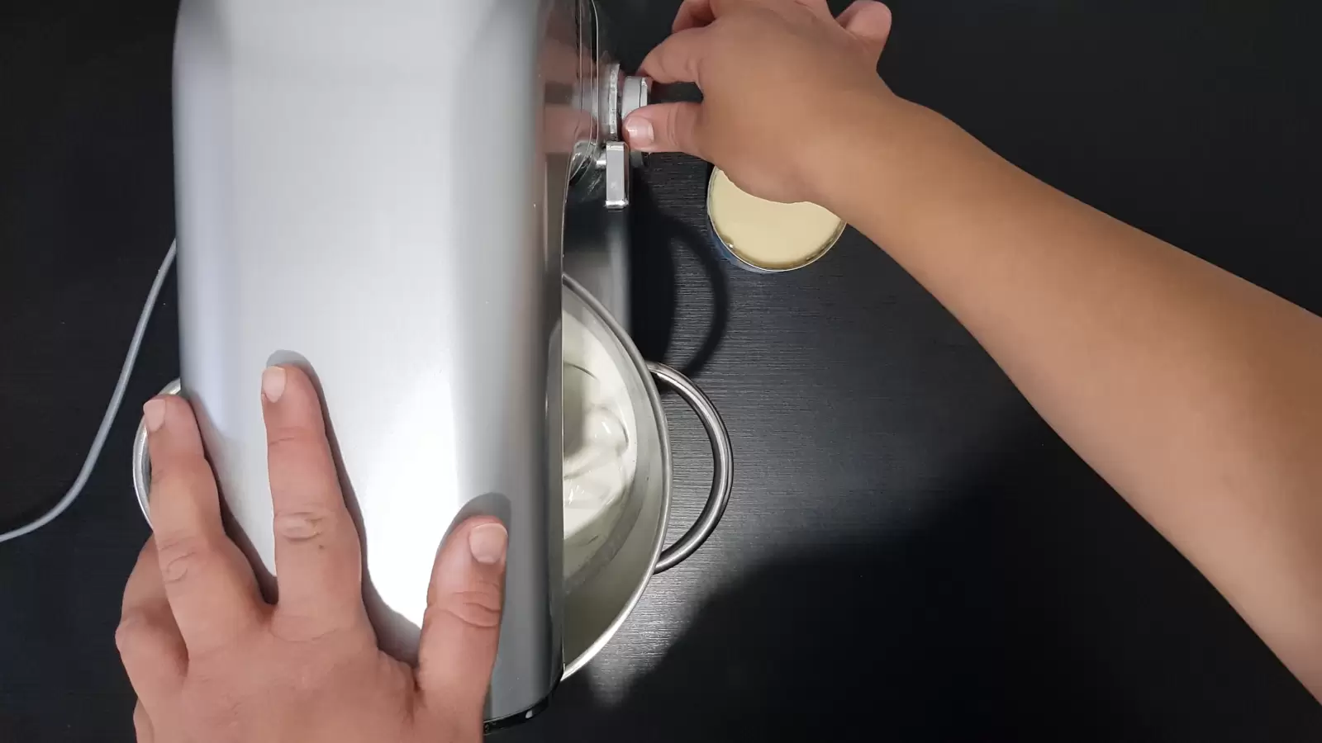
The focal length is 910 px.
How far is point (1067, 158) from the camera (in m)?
0.530
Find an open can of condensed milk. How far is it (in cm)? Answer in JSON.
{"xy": [767, 229], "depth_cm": 49.7}
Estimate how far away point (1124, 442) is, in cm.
28.5
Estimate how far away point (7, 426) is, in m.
0.497
